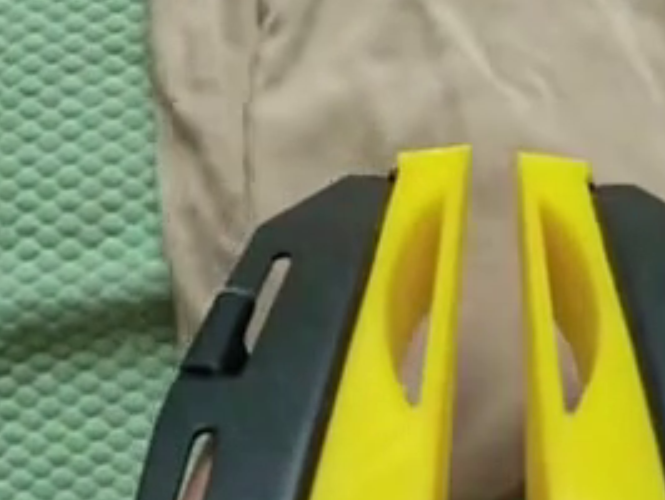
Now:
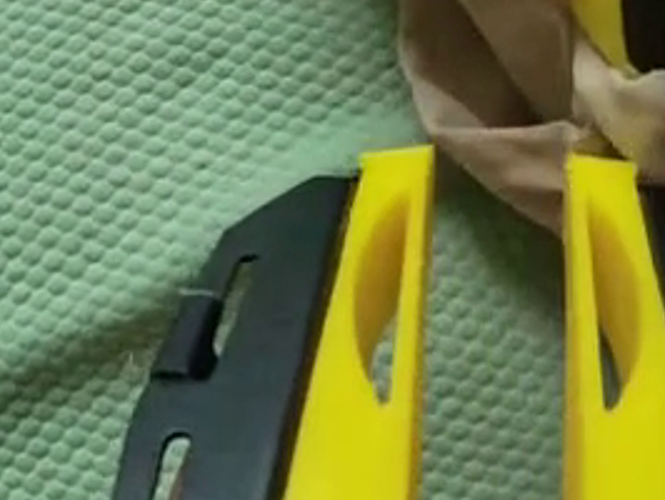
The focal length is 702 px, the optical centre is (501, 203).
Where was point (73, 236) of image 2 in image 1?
[95, 204]
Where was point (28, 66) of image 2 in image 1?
[83, 23]
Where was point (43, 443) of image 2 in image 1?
[16, 407]
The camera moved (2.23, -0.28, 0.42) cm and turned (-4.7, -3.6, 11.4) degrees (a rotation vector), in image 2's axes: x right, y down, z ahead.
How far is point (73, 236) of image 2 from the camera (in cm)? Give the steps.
In image 1: (95, 204)
Lens distortion: too large to triangulate
Depth by eye ~ 18.5 cm
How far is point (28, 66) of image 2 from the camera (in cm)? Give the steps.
In image 1: (83, 23)
Lens distortion: too large to triangulate
Depth by eye ~ 18.9 cm
